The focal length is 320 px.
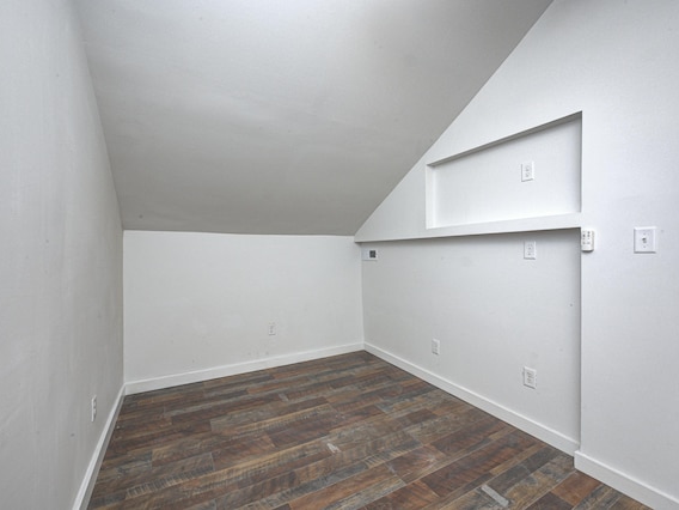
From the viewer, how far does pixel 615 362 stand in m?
1.55

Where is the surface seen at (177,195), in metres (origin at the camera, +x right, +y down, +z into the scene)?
(-1.23, -0.45, 2.40)

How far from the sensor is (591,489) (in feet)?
5.05

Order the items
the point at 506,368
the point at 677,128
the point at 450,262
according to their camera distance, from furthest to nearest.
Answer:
1. the point at 450,262
2. the point at 506,368
3. the point at 677,128

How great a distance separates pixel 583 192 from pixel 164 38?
221cm

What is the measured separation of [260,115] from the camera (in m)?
1.98

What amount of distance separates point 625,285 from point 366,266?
2.36 metres

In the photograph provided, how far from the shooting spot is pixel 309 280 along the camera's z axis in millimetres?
3379

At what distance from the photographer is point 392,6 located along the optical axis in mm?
1632

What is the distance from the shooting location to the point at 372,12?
1629 millimetres

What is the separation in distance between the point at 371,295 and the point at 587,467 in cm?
221

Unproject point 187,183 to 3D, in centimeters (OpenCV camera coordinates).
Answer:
(-112, -53, 233)

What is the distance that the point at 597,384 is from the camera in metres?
1.62

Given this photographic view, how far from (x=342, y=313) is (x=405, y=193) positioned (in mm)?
1507

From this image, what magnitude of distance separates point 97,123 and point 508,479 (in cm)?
282

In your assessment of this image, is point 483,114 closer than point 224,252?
Yes

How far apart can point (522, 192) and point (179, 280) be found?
9.01 feet

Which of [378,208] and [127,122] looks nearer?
[127,122]

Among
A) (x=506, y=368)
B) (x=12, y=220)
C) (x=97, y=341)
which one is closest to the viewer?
(x=12, y=220)

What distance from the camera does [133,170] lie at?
6.97 feet

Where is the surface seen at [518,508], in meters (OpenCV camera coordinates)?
(0.79, 1.12, 1.42)

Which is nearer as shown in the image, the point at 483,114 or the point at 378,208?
the point at 483,114

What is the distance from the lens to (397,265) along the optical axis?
3.14 metres
